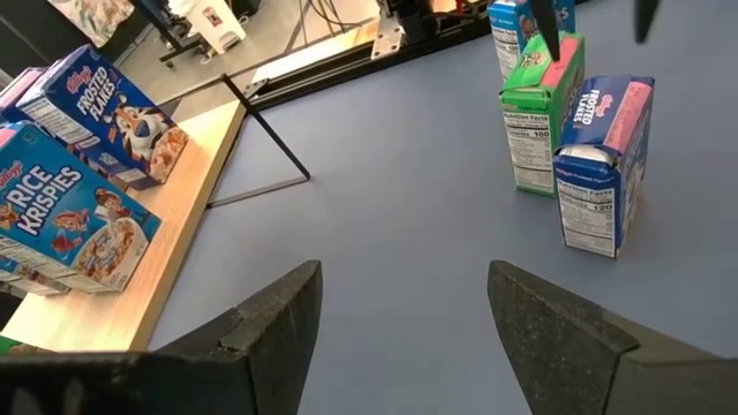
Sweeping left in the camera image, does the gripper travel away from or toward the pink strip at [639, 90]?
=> away from
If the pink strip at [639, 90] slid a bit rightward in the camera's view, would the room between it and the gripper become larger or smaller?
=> larger
